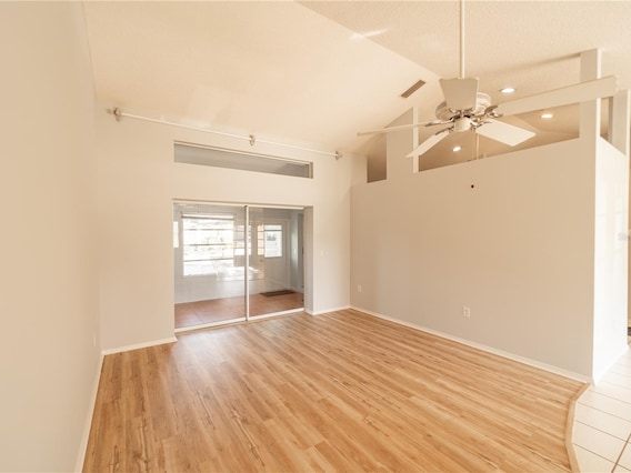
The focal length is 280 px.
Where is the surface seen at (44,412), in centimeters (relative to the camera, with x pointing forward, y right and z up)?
(115, -119, -77)

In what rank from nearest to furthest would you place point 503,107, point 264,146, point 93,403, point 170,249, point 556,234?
point 503,107, point 93,403, point 556,234, point 170,249, point 264,146

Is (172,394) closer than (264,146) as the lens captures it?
Yes

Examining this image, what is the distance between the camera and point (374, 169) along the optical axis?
7.54 metres

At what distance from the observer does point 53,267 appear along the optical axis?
134 cm

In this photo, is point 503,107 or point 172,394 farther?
point 172,394

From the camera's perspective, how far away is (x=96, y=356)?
2833mm

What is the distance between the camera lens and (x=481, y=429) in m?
2.28

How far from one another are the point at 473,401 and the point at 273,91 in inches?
165

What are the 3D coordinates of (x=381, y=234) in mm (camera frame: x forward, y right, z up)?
(5239, 1208, 35)

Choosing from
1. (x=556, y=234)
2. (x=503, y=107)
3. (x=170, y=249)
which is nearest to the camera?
(x=503, y=107)

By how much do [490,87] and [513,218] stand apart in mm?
1816

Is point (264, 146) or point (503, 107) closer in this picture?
point (503, 107)

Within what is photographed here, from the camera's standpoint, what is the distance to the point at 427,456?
198cm

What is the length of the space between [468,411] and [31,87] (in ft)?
11.7

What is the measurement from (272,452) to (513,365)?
9.89ft

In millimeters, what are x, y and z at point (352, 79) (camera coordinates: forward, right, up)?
(3772, 485, 2129)

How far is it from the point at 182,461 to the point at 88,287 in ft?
5.46

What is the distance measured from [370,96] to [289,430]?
432 centimetres

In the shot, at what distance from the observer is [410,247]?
4766 mm

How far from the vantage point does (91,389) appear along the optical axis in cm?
239

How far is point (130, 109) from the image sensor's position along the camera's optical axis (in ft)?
11.7

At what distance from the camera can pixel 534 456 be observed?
6.62ft
